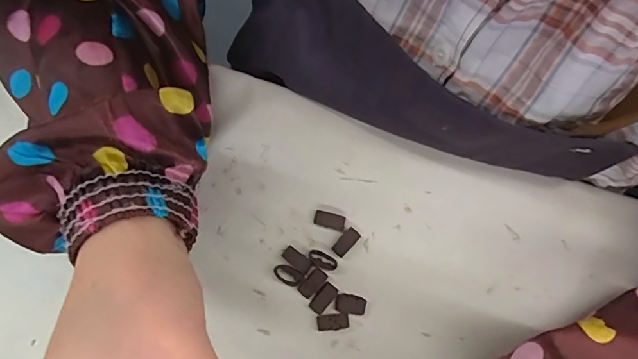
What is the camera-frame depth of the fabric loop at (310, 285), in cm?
28.2
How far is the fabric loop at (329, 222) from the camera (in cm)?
29.4
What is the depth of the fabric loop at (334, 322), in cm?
28.1
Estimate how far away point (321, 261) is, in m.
0.29
